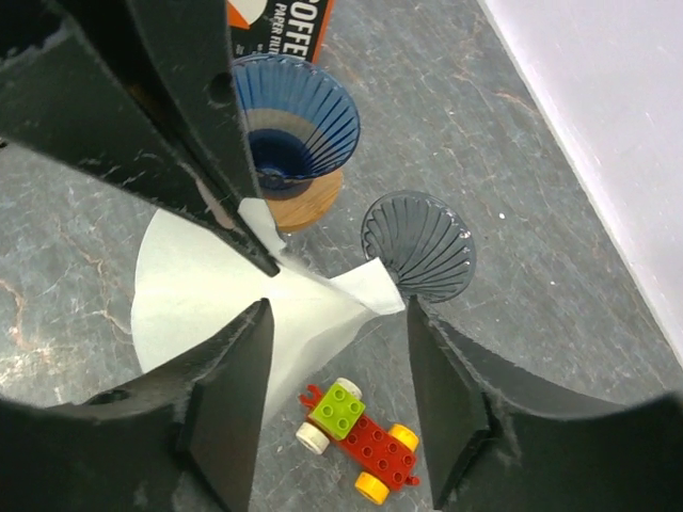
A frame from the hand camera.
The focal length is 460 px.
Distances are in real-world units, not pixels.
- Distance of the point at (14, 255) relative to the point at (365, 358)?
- The distance is about 32.0 centimetres.
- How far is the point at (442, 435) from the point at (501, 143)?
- Around 58.2 centimetres.
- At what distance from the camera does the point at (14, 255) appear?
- The point at (14, 255) sits about 39.2 centimetres away.
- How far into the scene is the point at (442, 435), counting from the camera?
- Around 9.3 centimetres.
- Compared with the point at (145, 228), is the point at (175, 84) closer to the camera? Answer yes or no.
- Yes
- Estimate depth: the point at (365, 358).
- I'd say 43.7 centimetres.
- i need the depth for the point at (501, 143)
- 61.1 centimetres or so.
